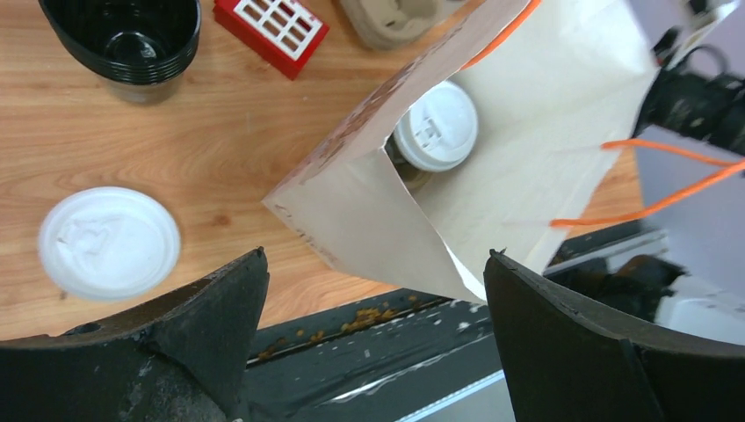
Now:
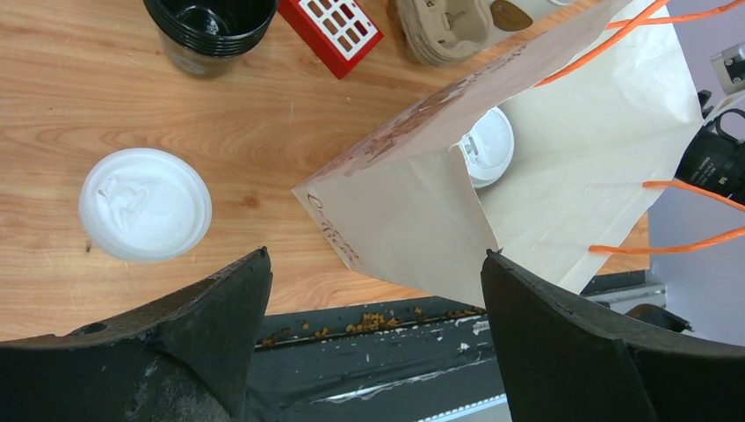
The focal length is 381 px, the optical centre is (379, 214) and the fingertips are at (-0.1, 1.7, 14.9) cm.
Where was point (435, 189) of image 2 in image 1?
[376, 191]
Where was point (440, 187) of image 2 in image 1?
[380, 189]
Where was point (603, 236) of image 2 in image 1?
[565, 208]
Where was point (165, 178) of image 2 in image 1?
[127, 214]
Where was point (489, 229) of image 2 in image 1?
[429, 223]
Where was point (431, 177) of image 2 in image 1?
[371, 178]
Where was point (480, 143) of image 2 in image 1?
[442, 124]
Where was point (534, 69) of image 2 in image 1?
[467, 46]
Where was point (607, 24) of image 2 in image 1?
out of view
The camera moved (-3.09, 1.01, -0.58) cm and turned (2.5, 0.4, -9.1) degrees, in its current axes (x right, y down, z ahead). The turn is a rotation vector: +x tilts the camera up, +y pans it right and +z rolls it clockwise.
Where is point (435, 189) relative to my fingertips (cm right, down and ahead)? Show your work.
In image 1: (376, 191)
Lens distortion: small
Corrected for the turn = (376, 191) rotated by (-2.5, -0.4, 9.1) degrees = (376, 207)
Parallax in x = 376 - 435 = -59 px
Pixels from centre = 376 - 379 = -3 px
Depth = (focal length × move right - pixels from centre × move ahead) / parallax = (381 × (-3.09) - (-3) × (-0.58)) / (-59) = (-1177.29 - 1.74) / (-59) = -1179.03 / (-59) = 20.0 cm
Right of the camera = (x - centre x) × depth / focal length = (435 - 379) × 20.0 / 381 = 2.9 cm
Down from the camera = (y - centre y) × depth / focal length = (189 - 214) × 20.0 / 381 = -1.3 cm
Offset = (right, down, depth) - fingertips = (2.9, -1.3, 20.0) - (-0.1, 1.7, 14.9) = (3.0, -3.0, 5.1) cm
If I closed now, would that point be between the fingertips? no
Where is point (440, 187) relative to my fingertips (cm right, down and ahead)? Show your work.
In image 1: (380, 189)
Lens distortion: small
Corrected for the turn = (380, 189) rotated by (-2.5, -0.4, 9.1) degrees = (380, 206)
Parallax in x = 380 - 440 = -60 px
Pixels from centre = 380 - 379 = 1 px
Depth = (focal length × move right - pixels from centre × move ahead) / parallax = (381 × (-3.09) - 1 × (-0.58)) / (-60) = (-1177.29 - (-0.58)) / (-60) = -1176.71 / (-60) = 19.6 cm
Right of the camera = (x - centre x) × depth / focal length = (440 - 379) × 19.6 / 381 = 3.1 cm
Down from the camera = (y - centre y) × depth / focal length = (187 - 214) × 19.6 / 381 = -1.4 cm
Offset = (right, down, depth) - fingertips = (3.1, -1.4, 19.6) - (-0.1, 1.7, 14.9) = (3.2, -3.1, 4.7) cm
If I closed now, would that point be between the fingertips? no
